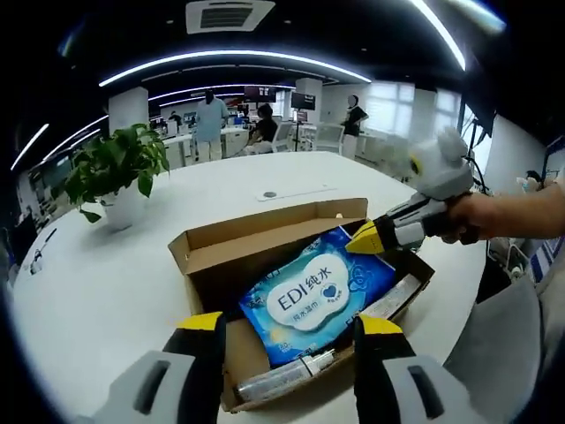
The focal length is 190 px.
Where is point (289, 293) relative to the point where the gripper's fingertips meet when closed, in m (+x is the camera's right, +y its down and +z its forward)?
(0.000, 0.024, 0.086)

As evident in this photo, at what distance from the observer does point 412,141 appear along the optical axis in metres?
3.342

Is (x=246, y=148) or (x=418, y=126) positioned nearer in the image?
(x=246, y=148)

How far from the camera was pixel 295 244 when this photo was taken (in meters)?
0.246

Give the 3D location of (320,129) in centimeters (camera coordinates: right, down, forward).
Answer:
(44.0, -148.7, 243.7)

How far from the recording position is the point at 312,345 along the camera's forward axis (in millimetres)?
180

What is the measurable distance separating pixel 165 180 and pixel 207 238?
2.006 feet

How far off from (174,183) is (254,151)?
2.118 metres

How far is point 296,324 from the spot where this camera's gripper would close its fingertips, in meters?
0.088

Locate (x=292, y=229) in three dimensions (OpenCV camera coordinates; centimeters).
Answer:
(0.3, -0.2, 34.8)

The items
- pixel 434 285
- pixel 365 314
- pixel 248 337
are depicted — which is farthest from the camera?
pixel 434 285

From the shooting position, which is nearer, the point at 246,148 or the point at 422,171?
the point at 422,171

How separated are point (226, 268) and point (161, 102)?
7004 millimetres

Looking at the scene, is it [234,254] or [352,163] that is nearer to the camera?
[234,254]

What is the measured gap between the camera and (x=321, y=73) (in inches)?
155.66

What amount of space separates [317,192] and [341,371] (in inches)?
20.54

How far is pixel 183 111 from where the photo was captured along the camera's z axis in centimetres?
453.1

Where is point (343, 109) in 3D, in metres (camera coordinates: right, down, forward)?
(1.606, -3.686, 4.632)

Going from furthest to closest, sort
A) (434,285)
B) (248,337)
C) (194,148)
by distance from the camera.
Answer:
1. (194,148)
2. (434,285)
3. (248,337)

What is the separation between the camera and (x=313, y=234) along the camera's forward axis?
0.839 feet

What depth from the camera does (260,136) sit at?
2474 mm

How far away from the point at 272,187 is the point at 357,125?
305.6cm

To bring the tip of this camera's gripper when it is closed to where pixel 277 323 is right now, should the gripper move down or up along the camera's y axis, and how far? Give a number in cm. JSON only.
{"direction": "down", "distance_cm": 5.7}

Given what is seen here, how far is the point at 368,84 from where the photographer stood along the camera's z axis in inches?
145.43

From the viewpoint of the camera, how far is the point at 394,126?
142.07 inches

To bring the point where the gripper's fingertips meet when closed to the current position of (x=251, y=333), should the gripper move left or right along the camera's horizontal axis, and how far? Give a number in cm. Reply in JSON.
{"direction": "left", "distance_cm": 5.1}

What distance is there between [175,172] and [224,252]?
790 millimetres
